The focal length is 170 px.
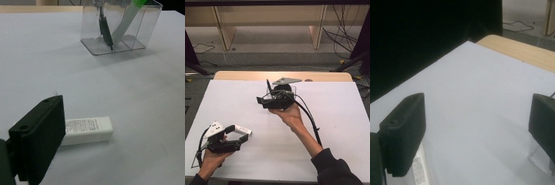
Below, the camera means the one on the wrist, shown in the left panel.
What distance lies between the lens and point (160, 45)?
0.363 meters

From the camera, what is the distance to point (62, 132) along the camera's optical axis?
9.5 cm

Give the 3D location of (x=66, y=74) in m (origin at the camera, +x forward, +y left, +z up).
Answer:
(0.245, 0.037, 0.026)

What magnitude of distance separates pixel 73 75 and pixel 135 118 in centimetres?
10.7

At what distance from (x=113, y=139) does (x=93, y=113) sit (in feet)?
0.132

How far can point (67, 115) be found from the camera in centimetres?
19.4

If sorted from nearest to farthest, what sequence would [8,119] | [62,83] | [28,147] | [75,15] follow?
[28,147], [8,119], [62,83], [75,15]

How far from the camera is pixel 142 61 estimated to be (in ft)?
0.983

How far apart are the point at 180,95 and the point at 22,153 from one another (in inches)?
9.55

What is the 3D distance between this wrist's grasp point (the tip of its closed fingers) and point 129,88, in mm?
134

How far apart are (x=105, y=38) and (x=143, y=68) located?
83mm

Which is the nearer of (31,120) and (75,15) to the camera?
(31,120)

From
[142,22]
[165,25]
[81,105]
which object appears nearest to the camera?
[81,105]

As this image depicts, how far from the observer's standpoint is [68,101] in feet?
0.687

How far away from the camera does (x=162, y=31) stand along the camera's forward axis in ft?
1.381

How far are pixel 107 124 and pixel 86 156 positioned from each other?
36 mm

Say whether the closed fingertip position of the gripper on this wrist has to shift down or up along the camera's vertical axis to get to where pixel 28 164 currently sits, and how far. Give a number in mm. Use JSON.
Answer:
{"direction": "down", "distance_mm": 20}

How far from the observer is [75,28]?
1.171 ft

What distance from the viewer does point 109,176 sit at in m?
0.150

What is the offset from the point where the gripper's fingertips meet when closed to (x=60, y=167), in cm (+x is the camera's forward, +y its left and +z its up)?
(4.1, 5.2, -5.9)

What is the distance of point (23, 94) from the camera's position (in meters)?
0.209

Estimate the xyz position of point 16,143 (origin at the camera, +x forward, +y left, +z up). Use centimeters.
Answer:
(6.7, 2.8, -1.9)

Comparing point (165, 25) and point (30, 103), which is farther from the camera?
point (165, 25)

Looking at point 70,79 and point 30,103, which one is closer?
point 30,103

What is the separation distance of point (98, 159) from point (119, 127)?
0.149 feet

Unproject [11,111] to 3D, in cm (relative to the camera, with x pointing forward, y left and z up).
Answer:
(18.9, 8.4, -2.0)

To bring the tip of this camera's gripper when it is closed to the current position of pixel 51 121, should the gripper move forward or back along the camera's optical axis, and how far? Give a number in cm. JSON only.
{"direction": "back", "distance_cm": 3.0}
